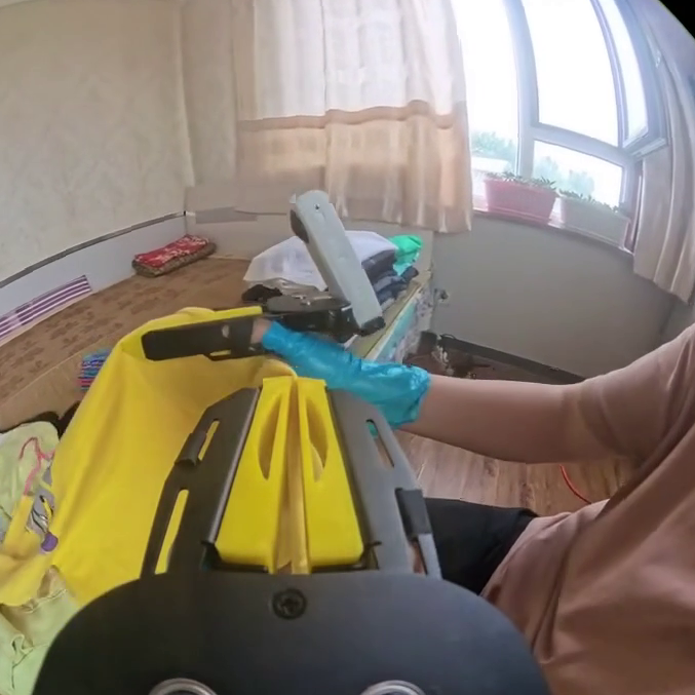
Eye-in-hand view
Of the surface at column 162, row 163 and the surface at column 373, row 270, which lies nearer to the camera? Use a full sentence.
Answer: Between the surface at column 162, row 163 and the surface at column 373, row 270, the one closer to the camera is the surface at column 373, row 270.
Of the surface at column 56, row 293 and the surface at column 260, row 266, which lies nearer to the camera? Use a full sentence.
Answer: Between the surface at column 56, row 293 and the surface at column 260, row 266, the one closer to the camera is the surface at column 260, row 266.
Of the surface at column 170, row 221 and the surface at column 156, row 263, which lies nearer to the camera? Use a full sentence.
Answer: Between the surface at column 170, row 221 and the surface at column 156, row 263, the one closer to the camera is the surface at column 156, row 263.
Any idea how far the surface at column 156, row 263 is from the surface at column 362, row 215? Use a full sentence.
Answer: The surface at column 156, row 263 and the surface at column 362, row 215 sit about 5.0ft from each other.
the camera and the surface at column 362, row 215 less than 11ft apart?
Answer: Yes
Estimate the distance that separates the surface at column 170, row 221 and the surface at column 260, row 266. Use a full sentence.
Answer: Going straight from the surface at column 170, row 221 to the surface at column 260, row 266 covers 7.0ft.
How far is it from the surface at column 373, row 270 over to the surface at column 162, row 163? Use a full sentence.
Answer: Taking depth into account, the surface at column 373, row 270 and the surface at column 162, row 163 are 8.0ft apart.
